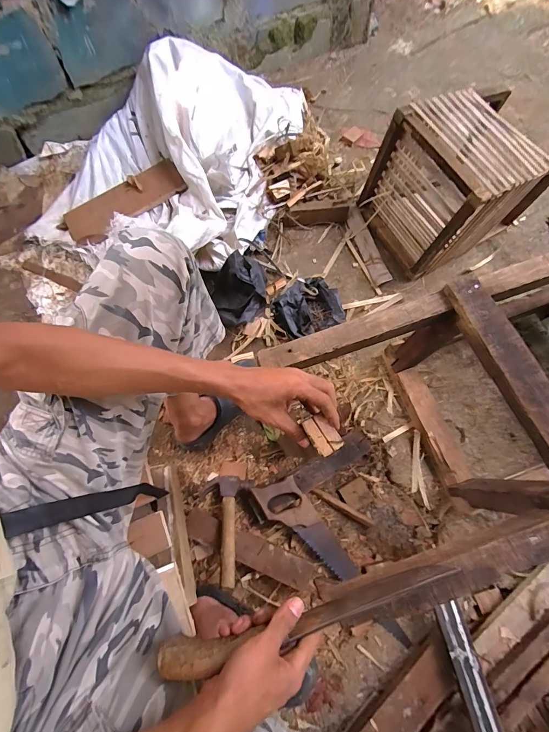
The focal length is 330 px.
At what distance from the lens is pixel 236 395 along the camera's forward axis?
404mm

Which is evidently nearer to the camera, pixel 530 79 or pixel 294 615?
pixel 294 615

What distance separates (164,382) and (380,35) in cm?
189.7

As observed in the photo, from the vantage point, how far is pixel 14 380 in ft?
1.048

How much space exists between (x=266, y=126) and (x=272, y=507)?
1136 mm

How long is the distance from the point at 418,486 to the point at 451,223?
62.4cm

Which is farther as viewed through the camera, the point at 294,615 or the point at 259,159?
the point at 259,159

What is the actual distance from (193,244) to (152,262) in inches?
16.33

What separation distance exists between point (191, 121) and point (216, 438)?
3.075 feet

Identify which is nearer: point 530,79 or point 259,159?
point 259,159

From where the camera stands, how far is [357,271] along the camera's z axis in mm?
1000

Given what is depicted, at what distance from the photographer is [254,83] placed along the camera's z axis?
110.4cm

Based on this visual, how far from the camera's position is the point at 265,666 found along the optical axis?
1.030 ft

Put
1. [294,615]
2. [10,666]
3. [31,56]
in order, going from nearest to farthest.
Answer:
[10,666]
[294,615]
[31,56]

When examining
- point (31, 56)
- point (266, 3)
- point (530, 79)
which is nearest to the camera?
point (31, 56)

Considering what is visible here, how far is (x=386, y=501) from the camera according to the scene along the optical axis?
32.05 inches

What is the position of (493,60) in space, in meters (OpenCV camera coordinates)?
(0.876, -1.234, 1.383)

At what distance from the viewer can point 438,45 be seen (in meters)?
1.423

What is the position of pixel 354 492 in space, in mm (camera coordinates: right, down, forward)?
(185, 299, 800)

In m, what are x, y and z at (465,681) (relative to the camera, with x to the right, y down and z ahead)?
(0.330, 0.552, 0.611)

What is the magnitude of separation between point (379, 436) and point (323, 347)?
395mm

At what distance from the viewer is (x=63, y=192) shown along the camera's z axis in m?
1.030

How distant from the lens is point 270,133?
1065mm
